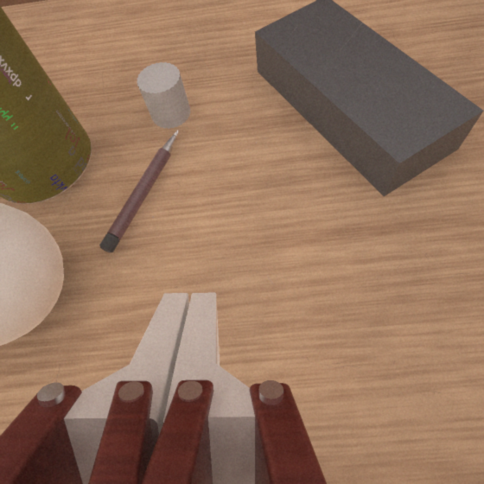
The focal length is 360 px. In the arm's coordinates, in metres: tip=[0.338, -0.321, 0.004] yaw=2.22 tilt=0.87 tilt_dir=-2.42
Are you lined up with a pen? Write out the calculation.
Pen: at (137, 196)
Where the gripper would land if lowered vertically: (224, 359)
Gap right in the picture ~ -0.051 m
Gap up in the picture ~ 0.090 m
Picture right, in the arm's axes = (cos(yaw), sin(yaw)) = (cos(2.22), sin(2.22)) = (-0.605, 0.797)
Picture up, in the arm's axes = (-sin(yaw), cos(yaw)) = (-0.797, -0.605)
Move = gap right * picture right + gap up * picture up = -0.051 * (-0.605, 0.797) + 0.090 * (-0.797, -0.605) = (-0.041, -0.095) m
New position = tip + move = (0.338, -0.321) + (-0.041, -0.095) = (0.297, -0.416) m
Distance to move = sqrt((-0.041)**2 + (-0.095)**2) = 0.103 m
Lined up (within 0.02 m)? 0.103 >= 0.02, so no
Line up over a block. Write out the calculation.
Block: at (363, 93)
Where the gripper would land if lowered vertically: (224, 359)
Gap right in the picture ~ 0.078 m
Gap up in the picture ~ 0.132 m
Picture right, in the arm's axes = (cos(yaw), sin(yaw)) = (cos(2.22), sin(2.22)) = (-0.605, 0.797)
Picture up, in the arm's axes = (-sin(yaw), cos(yaw)) = (-0.797, -0.605)
Move = gap right * picture right + gap up * picture up = 0.078 * (-0.605, 0.797) + 0.132 * (-0.797, -0.605) = (-0.152, -0.018) m
New position = tip + move = (0.338, -0.321) + (-0.152, -0.018) = (0.186, -0.339) m
Distance to move = sqrt((-0.152)**2 + (-0.018)**2) = 0.153 m
Lined up to begin with (within 0.02 m)? 0.153 >= 0.02, so no
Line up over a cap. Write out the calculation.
Cap: at (164, 94)
Where the gripper would land if lowered vertically: (224, 359)
Gap right in the picture ~ -0.035 m
Gap up in the picture ~ 0.148 m
Picture right, in the arm's axes = (cos(yaw), sin(yaw)) = (cos(2.22), sin(2.22)) = (-0.605, 0.797)
Picture up, in the arm's axes = (-sin(yaw), cos(yaw)) = (-0.797, -0.605)
Move = gap right * picture right + gap up * picture up = -0.035 * (-0.605, 0.797) + 0.148 * (-0.797, -0.605) = (-0.097, -0.117) m
New position = tip + move = (0.338, -0.321) + (-0.097, -0.117) = (0.241, -0.438) m
Distance to move = sqrt((-0.097)**2 + (-0.117)**2) = 0.152 m
Lined up to begin with (within 0.02 m)? 0.152 >= 0.02, so no
